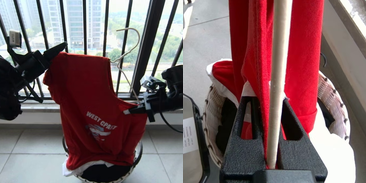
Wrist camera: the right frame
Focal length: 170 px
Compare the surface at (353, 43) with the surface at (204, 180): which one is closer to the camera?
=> the surface at (204, 180)
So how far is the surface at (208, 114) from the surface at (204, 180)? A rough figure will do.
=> 0.19 m
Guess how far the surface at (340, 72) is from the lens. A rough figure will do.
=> 0.82 m
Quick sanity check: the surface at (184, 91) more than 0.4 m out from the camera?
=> yes
